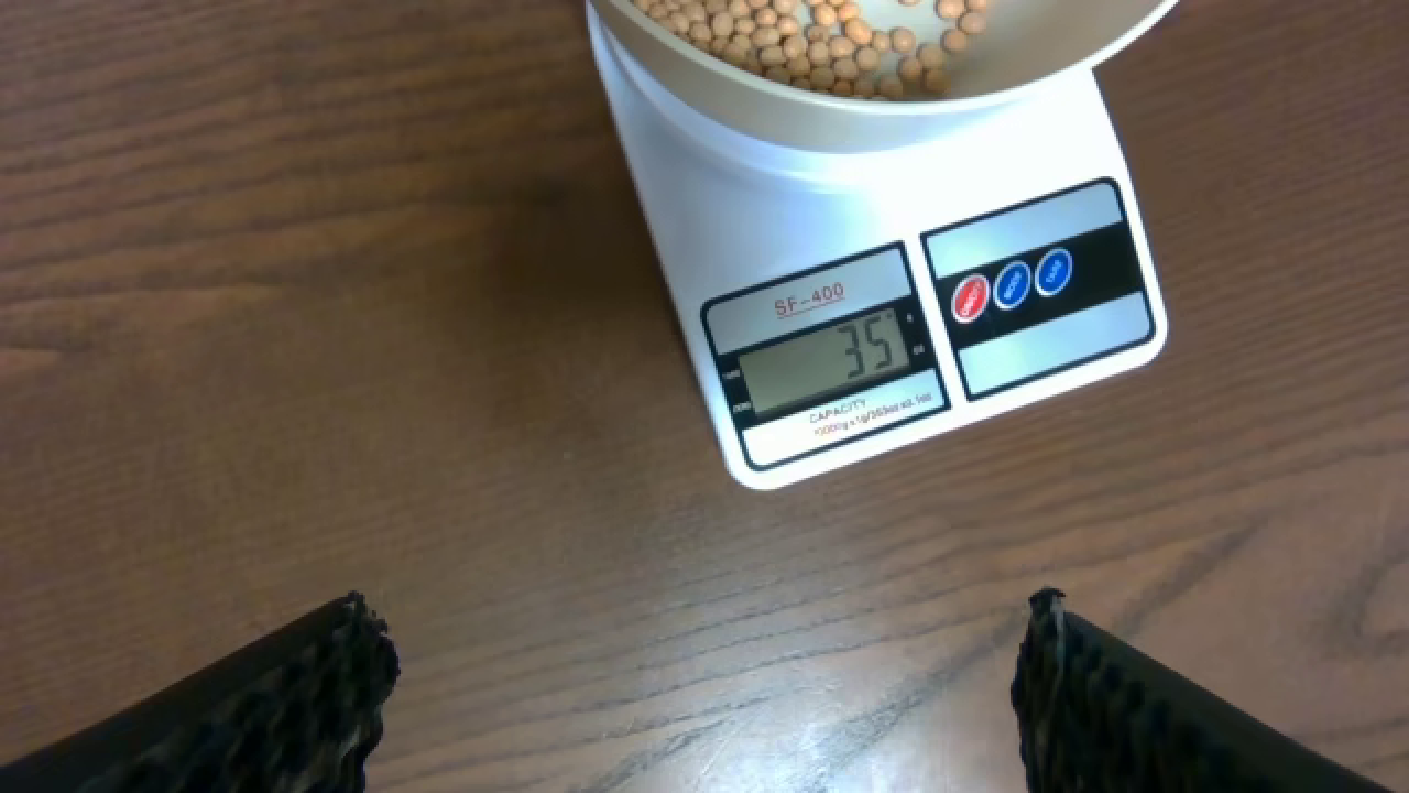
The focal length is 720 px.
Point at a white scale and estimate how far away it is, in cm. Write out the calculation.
Location: (916, 287)
Edge pixels: (659, 254), (1104, 110)
Span in the image = √((1104 − 659)² + (254 − 110)²) = 468 px
Physical span ≈ 15.0 cm
Distance = focal length × physical span / span in the image = 720 × 15.0 / 468 = 23.1 cm
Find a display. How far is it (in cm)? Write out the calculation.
Location: (848, 353)
Edge pixels: (746, 387), (901, 337)
Span in the image = √((901 − 746)² + (387 − 337)²) = 163 px
Physical span ≈ 5.1 cm
Distance = focal length × physical span / span in the image = 720 × 5.1 / 163 = 22.5 cm
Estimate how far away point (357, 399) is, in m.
0.23
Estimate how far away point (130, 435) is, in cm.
23.0
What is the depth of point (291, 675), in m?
0.08
